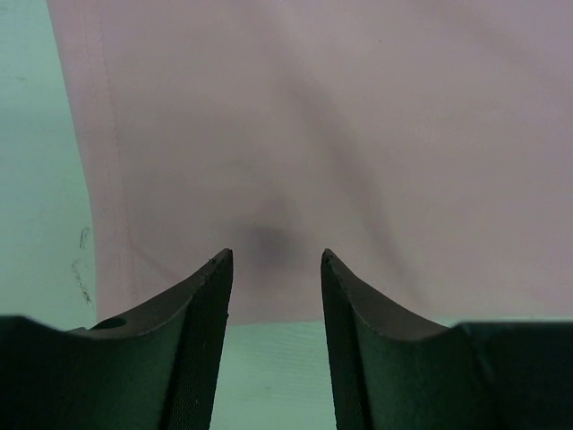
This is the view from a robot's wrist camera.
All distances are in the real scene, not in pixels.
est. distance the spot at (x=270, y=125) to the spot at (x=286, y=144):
1 cm
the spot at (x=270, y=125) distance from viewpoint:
16 cm
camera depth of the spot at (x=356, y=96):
16 cm
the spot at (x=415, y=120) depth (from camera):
17 cm
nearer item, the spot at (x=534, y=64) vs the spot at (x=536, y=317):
the spot at (x=534, y=64)
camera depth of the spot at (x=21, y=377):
4 cm
